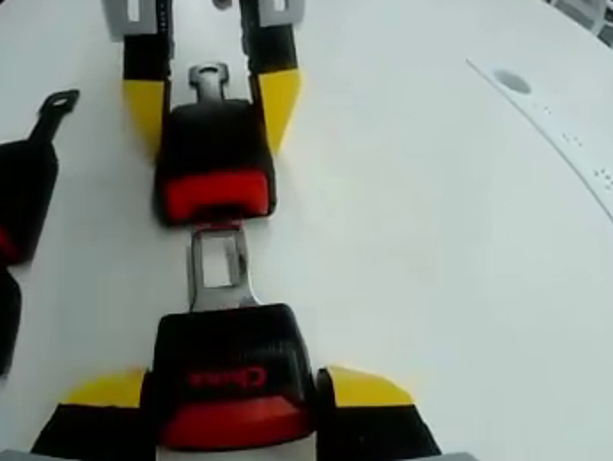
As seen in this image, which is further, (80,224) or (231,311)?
(80,224)

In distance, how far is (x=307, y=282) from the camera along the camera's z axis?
15.3cm

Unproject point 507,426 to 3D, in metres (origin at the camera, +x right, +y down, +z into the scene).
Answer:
(0.086, 0.078, 0.122)

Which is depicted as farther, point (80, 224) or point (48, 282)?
point (80, 224)

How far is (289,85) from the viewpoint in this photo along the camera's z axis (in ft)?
0.565

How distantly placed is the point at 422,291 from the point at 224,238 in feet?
0.294

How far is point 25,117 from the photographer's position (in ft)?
0.672

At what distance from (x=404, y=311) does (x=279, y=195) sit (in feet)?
0.264

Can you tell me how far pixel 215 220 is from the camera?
0.161 metres

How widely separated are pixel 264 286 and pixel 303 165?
0.247 feet

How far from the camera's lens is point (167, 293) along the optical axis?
141 millimetres

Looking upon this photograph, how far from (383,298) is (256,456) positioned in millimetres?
79

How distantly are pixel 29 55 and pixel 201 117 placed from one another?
0.892 ft

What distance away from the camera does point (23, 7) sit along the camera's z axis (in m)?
0.388

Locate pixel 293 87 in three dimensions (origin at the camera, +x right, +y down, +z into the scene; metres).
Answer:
(-0.004, -0.069, 0.174)

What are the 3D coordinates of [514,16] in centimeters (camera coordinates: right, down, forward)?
(40.1, -36.4, 52.0)

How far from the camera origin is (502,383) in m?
0.133

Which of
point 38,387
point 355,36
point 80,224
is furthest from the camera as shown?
point 355,36

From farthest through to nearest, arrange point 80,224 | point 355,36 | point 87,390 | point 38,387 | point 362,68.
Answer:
point 355,36 → point 362,68 → point 80,224 → point 38,387 → point 87,390

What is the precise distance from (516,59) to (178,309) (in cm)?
44.4

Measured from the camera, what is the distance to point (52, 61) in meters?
0.260

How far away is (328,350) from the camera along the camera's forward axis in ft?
0.446

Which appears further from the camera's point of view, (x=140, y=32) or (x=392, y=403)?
(x=140, y=32)
